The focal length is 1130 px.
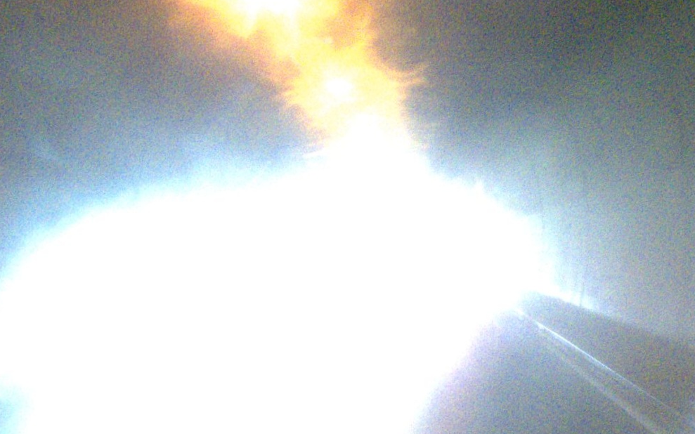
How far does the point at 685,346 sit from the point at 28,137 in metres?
11.1

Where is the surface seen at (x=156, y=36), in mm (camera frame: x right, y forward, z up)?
(-3231, 19772, 2913)

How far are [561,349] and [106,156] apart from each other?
10615 mm

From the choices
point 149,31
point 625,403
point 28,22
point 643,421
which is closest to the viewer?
point 643,421

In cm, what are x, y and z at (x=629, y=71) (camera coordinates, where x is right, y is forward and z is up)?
(467, 1858, 230)

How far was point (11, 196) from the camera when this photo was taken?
19.1 meters

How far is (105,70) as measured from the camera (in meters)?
21.2

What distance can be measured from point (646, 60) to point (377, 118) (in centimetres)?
1406

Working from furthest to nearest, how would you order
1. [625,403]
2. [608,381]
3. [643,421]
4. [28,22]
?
[28,22], [608,381], [625,403], [643,421]

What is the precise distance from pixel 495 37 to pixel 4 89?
8.07 m

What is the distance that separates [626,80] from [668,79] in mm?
2882

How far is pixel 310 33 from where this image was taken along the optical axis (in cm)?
1919

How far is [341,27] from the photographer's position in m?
19.2

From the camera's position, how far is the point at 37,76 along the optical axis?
61.5 feet

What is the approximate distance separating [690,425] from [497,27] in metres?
9.88

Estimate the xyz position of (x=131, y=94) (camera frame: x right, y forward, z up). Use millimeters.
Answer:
(-4338, 23520, 2351)

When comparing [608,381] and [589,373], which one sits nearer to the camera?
[608,381]

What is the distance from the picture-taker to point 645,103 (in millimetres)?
18248

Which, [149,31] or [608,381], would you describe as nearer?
[608,381]

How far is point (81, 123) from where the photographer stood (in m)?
21.3

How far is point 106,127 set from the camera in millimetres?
23580

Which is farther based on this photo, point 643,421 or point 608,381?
point 608,381

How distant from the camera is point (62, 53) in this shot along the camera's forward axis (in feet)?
62.6
